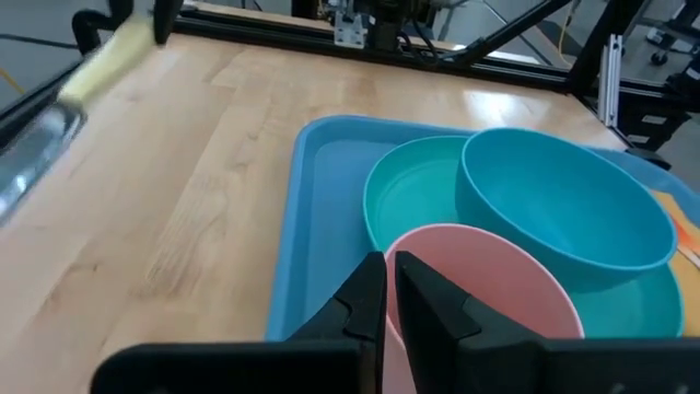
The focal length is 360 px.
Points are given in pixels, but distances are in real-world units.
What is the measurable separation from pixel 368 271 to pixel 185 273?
0.208m

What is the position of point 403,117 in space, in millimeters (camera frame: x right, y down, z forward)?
(67, -114, 479)

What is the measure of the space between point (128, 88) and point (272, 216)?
281 millimetres

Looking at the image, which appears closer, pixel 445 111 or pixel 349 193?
pixel 349 193

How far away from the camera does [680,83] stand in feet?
2.219

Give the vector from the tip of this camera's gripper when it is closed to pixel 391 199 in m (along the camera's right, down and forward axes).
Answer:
(0.025, -0.021, 0.217)

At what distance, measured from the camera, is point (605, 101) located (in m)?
0.585

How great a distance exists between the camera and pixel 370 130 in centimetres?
41.0

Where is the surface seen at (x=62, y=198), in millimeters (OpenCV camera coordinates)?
(-237, -3, 285)

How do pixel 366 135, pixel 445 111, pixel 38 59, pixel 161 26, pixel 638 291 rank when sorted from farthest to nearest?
1. pixel 38 59
2. pixel 445 111
3. pixel 366 135
4. pixel 638 291
5. pixel 161 26

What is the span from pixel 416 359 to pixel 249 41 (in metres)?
0.614

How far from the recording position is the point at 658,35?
3.821 meters

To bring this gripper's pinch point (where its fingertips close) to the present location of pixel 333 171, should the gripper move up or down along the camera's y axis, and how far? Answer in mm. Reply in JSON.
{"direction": "up", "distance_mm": 50}

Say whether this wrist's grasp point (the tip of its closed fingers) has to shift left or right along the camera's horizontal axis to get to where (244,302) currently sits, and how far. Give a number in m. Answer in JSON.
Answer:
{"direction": "left", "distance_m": 0.085}

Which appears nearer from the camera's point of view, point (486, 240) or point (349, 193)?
point (486, 240)

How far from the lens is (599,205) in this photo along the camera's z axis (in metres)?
0.285

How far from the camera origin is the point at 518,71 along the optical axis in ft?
2.118

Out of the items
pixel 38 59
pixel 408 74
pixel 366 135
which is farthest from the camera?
pixel 38 59

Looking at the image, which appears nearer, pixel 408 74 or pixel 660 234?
pixel 660 234

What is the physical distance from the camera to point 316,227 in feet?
1.002

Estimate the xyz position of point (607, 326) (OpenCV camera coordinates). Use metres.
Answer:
(0.193, 0.095, 0.266)

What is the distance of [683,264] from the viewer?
0.329 m

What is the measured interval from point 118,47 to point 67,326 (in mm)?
172

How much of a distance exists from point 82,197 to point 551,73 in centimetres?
74.3

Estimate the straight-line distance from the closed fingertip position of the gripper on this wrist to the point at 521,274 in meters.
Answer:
0.087

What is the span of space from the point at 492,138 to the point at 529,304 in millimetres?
177

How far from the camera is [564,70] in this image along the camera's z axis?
66.7 cm
